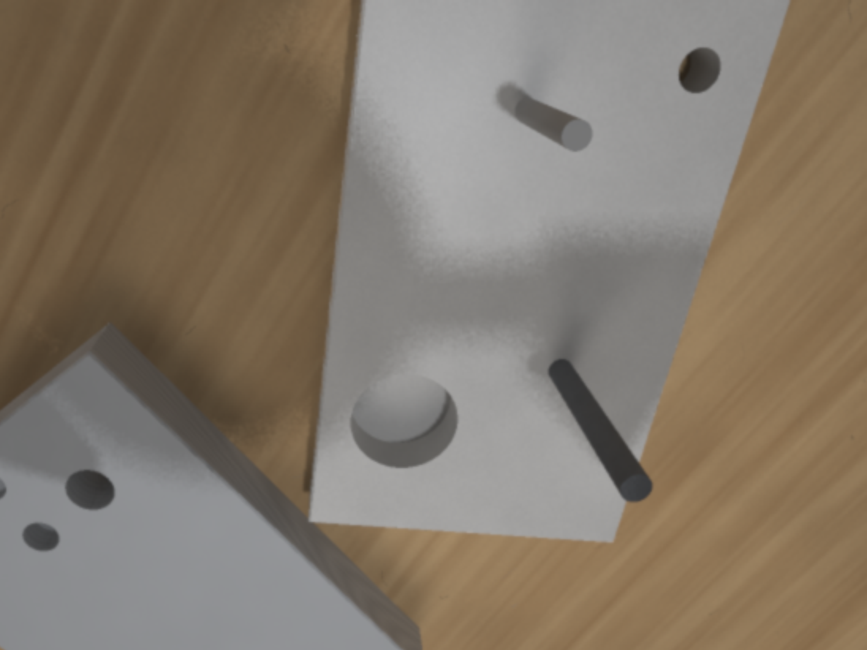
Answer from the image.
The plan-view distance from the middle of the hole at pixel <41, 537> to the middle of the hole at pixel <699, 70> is 17 centimeters.
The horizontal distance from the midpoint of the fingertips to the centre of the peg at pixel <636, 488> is 4 centimeters.
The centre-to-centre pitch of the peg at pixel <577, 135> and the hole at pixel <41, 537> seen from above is 14 centimeters.
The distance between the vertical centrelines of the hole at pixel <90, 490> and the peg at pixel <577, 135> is 12 centimeters.
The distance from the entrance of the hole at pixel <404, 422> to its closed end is 1 centimeter.
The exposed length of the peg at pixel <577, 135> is 3 centimeters.
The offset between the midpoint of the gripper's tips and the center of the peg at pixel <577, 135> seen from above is 8 centimeters.
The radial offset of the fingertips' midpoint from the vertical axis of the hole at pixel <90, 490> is 7 centimeters.
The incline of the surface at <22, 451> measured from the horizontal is 0 degrees.
